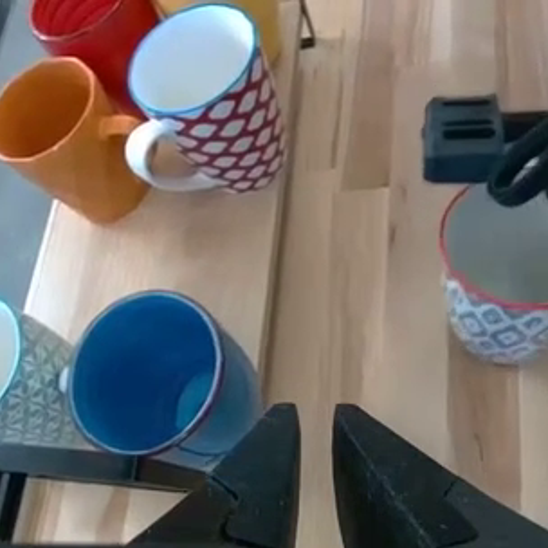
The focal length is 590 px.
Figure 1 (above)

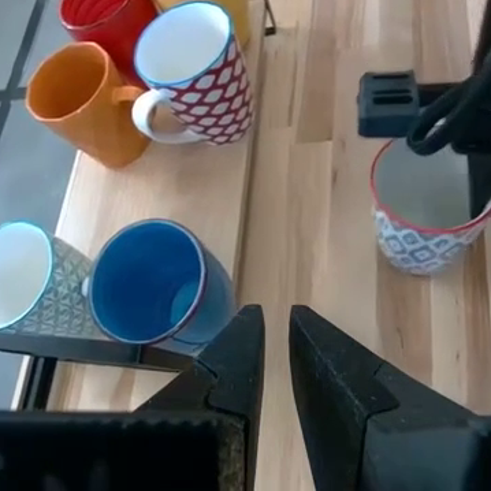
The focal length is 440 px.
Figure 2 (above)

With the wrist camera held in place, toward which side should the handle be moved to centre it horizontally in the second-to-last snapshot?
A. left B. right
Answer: B
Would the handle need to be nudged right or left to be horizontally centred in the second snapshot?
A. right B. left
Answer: A
